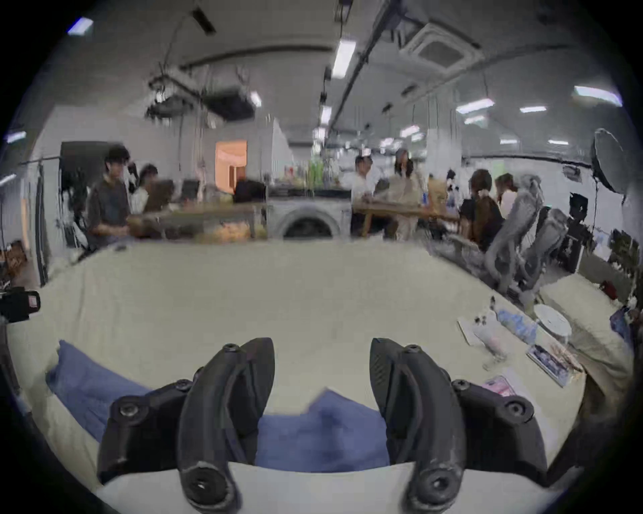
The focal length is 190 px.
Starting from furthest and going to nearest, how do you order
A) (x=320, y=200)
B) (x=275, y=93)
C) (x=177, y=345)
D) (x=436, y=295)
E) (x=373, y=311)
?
(x=275, y=93)
(x=320, y=200)
(x=436, y=295)
(x=373, y=311)
(x=177, y=345)

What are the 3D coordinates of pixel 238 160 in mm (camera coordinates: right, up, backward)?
(-2662, 3117, -5281)

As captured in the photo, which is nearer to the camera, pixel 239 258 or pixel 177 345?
pixel 177 345

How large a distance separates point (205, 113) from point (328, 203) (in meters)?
6.427

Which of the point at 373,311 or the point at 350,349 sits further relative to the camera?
the point at 373,311

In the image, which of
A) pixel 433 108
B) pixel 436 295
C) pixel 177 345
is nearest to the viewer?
pixel 177 345

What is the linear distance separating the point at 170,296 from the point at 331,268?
51.2 cm

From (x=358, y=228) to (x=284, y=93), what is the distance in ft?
23.862

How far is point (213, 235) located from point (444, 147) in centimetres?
682.6

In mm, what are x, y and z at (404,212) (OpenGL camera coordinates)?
(595, 318, -1261)

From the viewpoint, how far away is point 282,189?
3.921ft

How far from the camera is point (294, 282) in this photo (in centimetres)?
53.9

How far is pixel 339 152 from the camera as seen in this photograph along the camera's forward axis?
7.012m

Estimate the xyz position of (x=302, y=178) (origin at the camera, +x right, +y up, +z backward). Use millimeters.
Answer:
(-150, 631, -1432)

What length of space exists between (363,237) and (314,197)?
464mm

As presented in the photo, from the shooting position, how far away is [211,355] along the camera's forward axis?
264 millimetres

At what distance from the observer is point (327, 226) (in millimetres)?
1317

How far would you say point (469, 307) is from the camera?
416mm

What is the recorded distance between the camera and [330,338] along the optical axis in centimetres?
33.5

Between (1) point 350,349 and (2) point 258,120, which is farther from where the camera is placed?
(2) point 258,120

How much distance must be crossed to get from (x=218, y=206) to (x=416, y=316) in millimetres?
1163

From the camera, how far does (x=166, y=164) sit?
3922 mm

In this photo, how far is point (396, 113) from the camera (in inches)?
235.32
